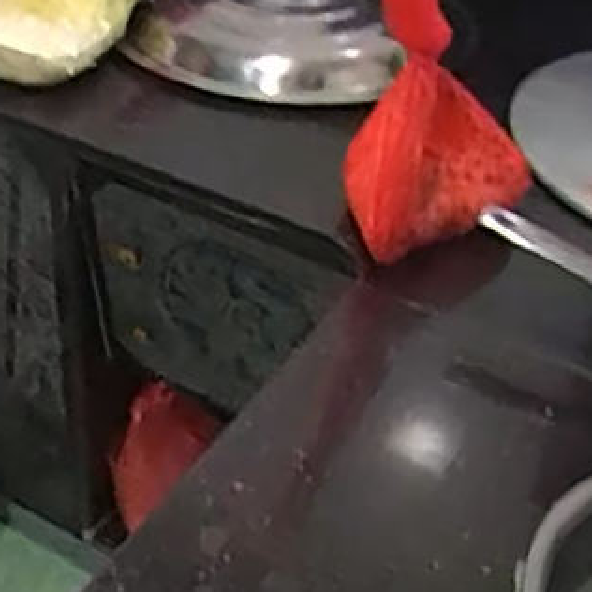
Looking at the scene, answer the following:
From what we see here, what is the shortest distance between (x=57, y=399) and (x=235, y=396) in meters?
0.276

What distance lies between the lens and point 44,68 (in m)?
1.074

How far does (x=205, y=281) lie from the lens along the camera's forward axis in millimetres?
1113

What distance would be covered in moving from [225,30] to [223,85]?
92 millimetres

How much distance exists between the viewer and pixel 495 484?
36.88 inches

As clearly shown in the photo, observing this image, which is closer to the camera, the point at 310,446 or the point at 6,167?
the point at 310,446

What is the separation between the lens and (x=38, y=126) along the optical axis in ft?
3.571

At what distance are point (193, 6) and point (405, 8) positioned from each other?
501 millimetres

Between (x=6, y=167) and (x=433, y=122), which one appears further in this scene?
(x=6, y=167)

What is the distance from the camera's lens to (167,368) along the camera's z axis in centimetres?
124.4

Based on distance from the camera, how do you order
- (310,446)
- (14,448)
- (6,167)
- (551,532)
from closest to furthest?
(551,532) < (310,446) < (6,167) < (14,448)

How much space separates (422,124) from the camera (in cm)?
90.6

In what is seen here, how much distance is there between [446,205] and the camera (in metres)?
0.935

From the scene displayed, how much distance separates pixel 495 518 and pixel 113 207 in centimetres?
50.0

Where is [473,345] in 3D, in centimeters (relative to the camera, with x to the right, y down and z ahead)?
(15.5, 4.3, 92.4)

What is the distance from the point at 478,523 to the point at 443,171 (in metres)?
0.313

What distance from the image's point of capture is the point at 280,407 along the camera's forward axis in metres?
0.800

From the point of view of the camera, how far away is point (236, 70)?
1.132 m

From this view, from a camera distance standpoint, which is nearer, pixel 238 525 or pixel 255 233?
pixel 238 525

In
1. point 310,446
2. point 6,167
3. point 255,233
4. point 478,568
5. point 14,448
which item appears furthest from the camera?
point 14,448

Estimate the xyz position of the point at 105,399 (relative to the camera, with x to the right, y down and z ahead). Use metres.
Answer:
(-0.242, 0.132, 1.327)

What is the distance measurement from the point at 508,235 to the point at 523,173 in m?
0.135

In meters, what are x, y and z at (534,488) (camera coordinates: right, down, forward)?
(0.206, 0.165, 0.914)
